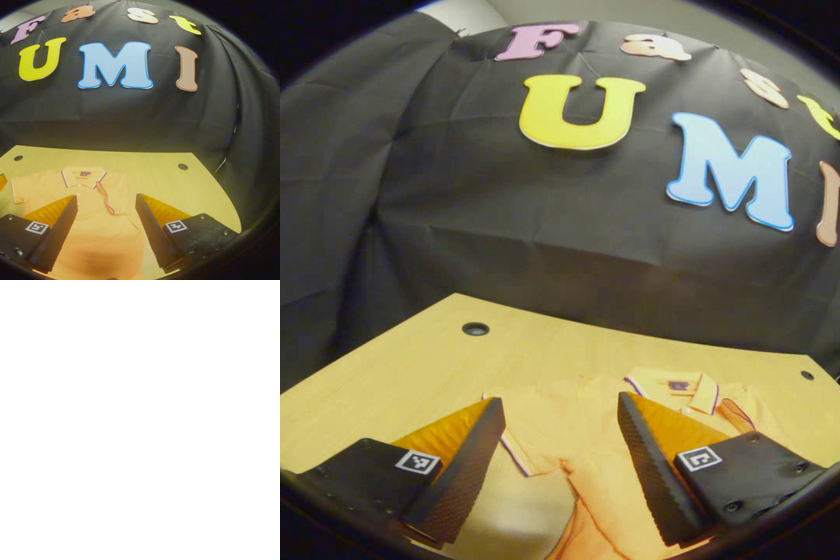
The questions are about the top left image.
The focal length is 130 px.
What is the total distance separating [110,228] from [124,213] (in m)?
0.064

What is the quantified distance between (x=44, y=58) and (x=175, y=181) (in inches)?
35.02

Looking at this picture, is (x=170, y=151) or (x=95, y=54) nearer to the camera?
(x=95, y=54)

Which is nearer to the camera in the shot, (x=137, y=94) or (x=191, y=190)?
(x=191, y=190)

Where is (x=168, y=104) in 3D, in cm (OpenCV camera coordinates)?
(14.6, -19.5, 58.0)

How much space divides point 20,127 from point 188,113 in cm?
94.0

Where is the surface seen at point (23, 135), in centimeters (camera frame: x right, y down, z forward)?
(-64.9, -3.9, 47.7)

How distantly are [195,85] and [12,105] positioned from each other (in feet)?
3.341

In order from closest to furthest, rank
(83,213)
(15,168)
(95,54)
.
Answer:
(83,213) → (15,168) → (95,54)

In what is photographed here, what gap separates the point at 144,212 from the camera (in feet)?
0.362

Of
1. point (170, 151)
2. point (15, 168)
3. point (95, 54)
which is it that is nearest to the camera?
point (15, 168)

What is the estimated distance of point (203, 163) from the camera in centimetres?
75.9

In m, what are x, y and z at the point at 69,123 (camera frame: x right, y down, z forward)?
(-0.331, -0.091, 0.517)

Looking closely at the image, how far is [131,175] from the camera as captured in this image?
0.461m

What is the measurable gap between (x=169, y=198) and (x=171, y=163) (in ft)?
0.751

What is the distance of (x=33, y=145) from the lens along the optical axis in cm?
51.4

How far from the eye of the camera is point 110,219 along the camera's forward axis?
0.260 metres

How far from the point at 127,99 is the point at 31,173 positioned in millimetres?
550

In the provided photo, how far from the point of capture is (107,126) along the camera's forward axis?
22.17 inches

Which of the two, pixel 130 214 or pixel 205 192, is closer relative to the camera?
pixel 130 214

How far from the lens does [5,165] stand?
299mm

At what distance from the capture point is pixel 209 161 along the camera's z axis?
74.3cm

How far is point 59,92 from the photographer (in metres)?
0.450
